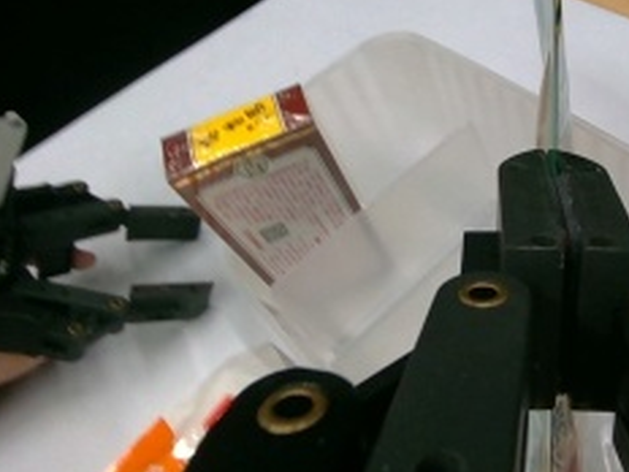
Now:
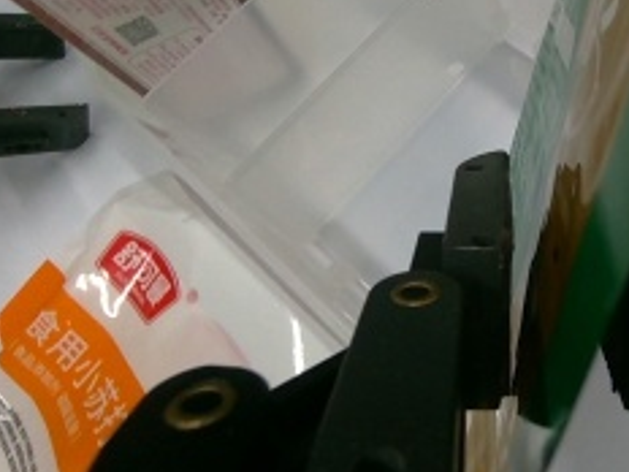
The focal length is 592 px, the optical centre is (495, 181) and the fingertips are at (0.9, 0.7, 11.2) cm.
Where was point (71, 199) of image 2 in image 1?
[186, 363]
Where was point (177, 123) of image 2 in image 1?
[289, 304]
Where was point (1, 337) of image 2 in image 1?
out of view
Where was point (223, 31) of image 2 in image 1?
[338, 235]
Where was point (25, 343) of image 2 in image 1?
out of view
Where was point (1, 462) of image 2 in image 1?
out of view
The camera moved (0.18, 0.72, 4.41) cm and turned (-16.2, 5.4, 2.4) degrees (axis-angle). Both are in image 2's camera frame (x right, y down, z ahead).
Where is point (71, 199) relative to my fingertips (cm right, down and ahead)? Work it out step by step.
Match in image 1: (186, 363)
Lens distortion: small
Without the rotation = (186, 363) rotated by (16.2, -5.4, -2.4) degrees = (133, 209)
Disparity in x = 133 - 71 = 62 px
Pixels from centre = 133 - 495 = -362 px
Depth = (focal length * move right - pixels from centre * move ahead) / disparity = (592 * 0.18 - (-362) * 4.41) / 62 = (106.56 - (-1596.42)) / 62 = 1702.98 / 62 = 27.5 cm
Right of the camera ≈ -19.9 cm
Down from the camera ≈ 0.9 cm
Offset = (right, down, depth) - fingertips = (-19.9, 0.9, 27.5) - (0.9, 0.7, 11.2) = (-20.8, 0.2, 16.3) cm
Would the fingertips close on that exact spot? no
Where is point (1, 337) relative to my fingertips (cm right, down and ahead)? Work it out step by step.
Match in image 1: out of view, so can't triangulate
Depth by eye ≈ 23.5 cm
Right of the camera ≈ -19.8 cm
Down from the camera ≈ 6.3 cm
Offset = (right, down, depth) - fingertips = (-19.8, 6.3, 23.5) - (0.9, 0.7, 11.2) = (-20.7, 5.6, 12.3) cm
Would the fingertips close on that exact spot? no
